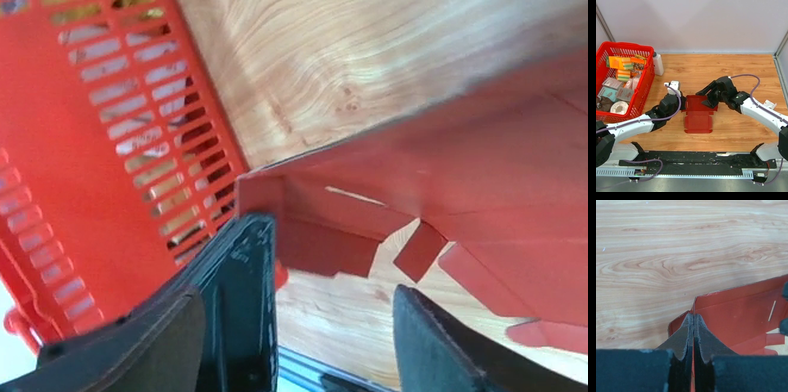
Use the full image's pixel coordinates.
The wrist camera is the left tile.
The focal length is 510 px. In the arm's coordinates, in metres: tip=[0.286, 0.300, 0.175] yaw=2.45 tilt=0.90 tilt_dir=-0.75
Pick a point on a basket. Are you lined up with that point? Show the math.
Basket: pixel (37, 110)
Going straight down, the gripper lands at: (575, 109)
Gap right in the picture: about -0.304 m
Gap up in the picture: about -0.091 m
Picture right, in the arm's axes = (cos(yaw), sin(yaw)) = (cos(2.45), sin(2.45)) = (-0.770, 0.638)
Picture up, in the arm's axes = (-sin(yaw), cos(yaw)) = (-0.638, -0.770)
Move = gap right * picture right + gap up * picture up = -0.304 * (-0.770, 0.638) + (-0.091) * (-0.638, -0.770) = (0.292, -0.124) m
Goal = tip + move = (0.286, 0.300) + (0.292, -0.124) = (0.578, 0.176) m
Distance to move = sqrt(0.292^2 + (-0.124)^2) = 0.317 m
Lined up (within 0.02 m)? 0.317 >= 0.02, so no
